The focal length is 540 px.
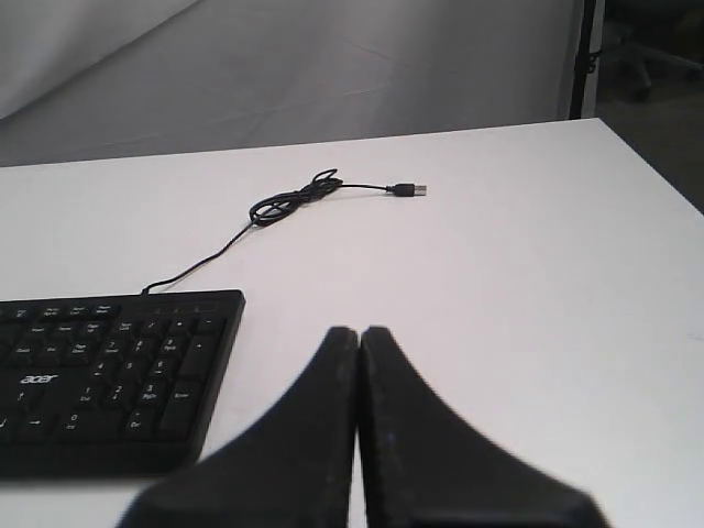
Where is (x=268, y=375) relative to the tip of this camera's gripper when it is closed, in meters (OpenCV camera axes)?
(-0.053, 0.050, 0.219)

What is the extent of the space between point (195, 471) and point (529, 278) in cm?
36.6

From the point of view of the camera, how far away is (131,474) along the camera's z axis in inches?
10.93

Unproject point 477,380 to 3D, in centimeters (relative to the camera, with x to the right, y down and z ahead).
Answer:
(7.5, 8.2, 32.2)

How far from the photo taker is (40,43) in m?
1.032

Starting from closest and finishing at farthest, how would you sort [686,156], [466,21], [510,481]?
[510,481]
[466,21]
[686,156]

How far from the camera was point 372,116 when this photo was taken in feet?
3.475

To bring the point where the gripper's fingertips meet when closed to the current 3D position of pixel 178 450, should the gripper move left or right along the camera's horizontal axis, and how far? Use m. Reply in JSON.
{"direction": "left", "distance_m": 0.089}

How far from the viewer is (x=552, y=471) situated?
270 mm

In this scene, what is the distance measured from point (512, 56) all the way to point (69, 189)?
2.579ft

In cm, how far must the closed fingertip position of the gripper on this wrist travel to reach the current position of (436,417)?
4.4

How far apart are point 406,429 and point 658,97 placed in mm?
3100

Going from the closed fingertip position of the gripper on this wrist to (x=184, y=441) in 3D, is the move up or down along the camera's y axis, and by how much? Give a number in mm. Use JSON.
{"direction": "down", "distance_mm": 69}

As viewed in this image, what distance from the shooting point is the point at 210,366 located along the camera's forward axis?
321 millimetres

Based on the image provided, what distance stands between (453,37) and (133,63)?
612 millimetres

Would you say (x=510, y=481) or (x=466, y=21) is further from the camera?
(x=466, y=21)

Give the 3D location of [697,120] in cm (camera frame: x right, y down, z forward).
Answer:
(154.6, -54.1, 243.8)

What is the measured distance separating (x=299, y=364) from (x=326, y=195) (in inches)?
8.72

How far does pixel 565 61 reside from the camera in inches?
40.04

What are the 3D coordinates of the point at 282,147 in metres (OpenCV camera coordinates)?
(-0.082, -0.111, 0.643)

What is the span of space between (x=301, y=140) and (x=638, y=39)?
2400 millimetres

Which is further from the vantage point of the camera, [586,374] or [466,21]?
[466,21]

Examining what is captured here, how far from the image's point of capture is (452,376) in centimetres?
32.6

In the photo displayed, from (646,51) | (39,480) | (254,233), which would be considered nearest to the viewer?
(39,480)

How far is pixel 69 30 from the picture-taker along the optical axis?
1022 millimetres

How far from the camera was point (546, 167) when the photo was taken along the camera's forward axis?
1.771ft
